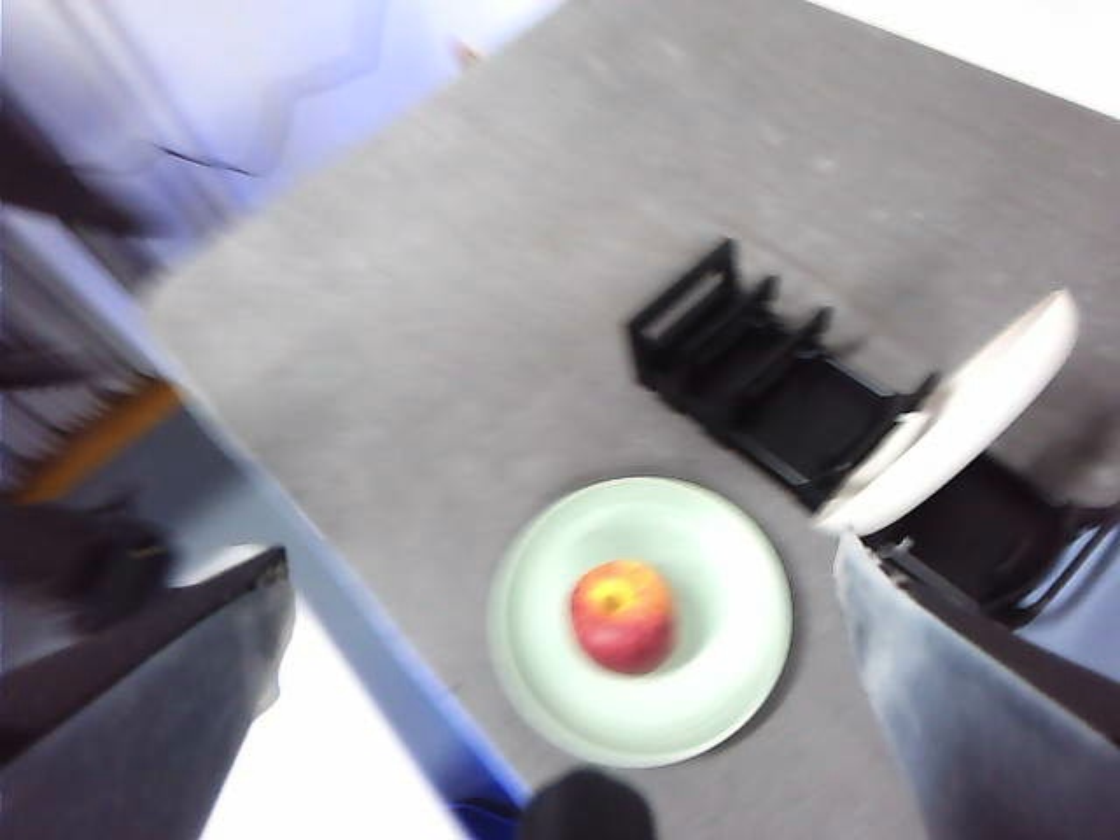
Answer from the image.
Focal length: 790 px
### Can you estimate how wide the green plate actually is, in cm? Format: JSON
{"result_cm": 20.6}

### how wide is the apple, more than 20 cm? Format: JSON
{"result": false}

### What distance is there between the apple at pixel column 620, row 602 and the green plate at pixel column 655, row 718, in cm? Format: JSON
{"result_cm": 8.0}

